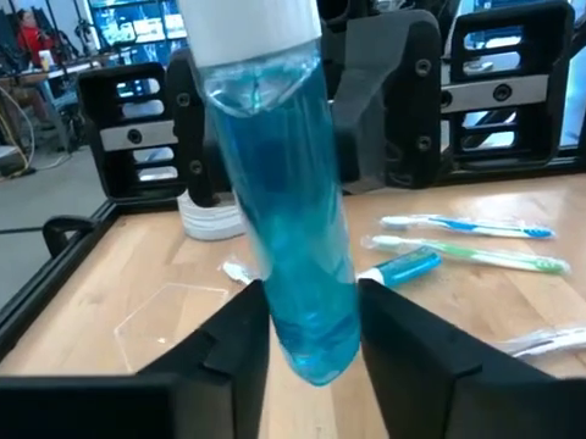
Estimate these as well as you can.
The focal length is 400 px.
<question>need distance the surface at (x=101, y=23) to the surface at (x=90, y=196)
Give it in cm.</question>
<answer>233.1cm</answer>
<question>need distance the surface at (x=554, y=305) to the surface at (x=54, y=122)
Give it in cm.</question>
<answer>445.4cm</answer>
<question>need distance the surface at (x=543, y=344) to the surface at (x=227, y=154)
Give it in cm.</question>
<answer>33.3cm</answer>
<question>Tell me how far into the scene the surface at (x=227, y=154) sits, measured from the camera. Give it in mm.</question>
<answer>71mm</answer>
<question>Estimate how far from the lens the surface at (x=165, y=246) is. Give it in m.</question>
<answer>0.511m</answer>
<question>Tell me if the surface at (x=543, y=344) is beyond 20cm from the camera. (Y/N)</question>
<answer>Y</answer>
